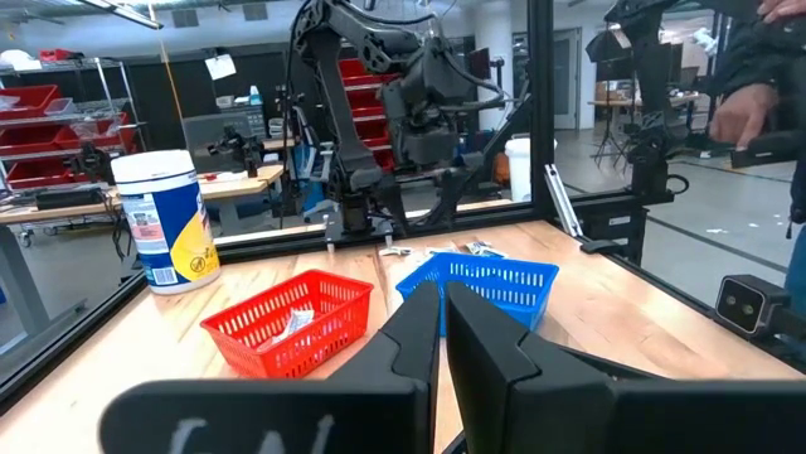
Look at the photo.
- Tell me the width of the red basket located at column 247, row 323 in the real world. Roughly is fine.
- 16 cm
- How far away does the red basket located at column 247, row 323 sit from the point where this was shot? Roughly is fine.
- 45 cm
